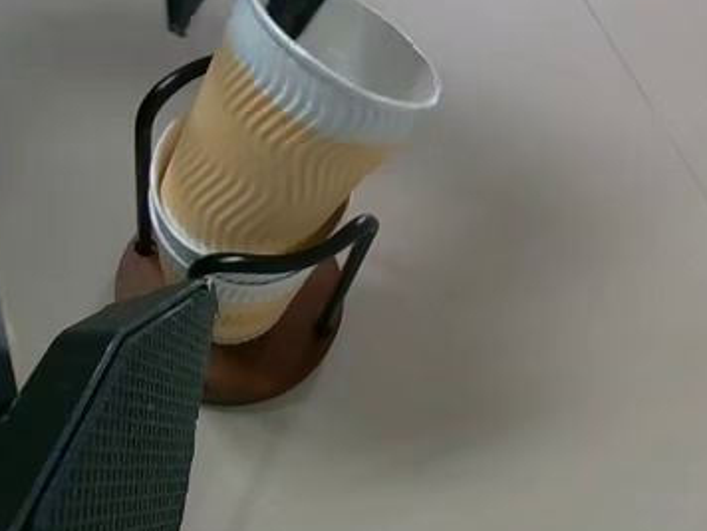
Operator: What's the distance from my viewpoint to the top paper cup at (300, 128)? In meters, please. Reply in plain English.
Robot: Judging by eye, the top paper cup at (300, 128) is 0.230 m from the camera.
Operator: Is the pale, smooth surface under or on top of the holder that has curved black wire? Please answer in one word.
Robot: Under
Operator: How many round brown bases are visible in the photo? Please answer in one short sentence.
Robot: There is one round brown base visible.
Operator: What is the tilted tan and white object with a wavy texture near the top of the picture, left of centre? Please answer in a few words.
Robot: A paper cup
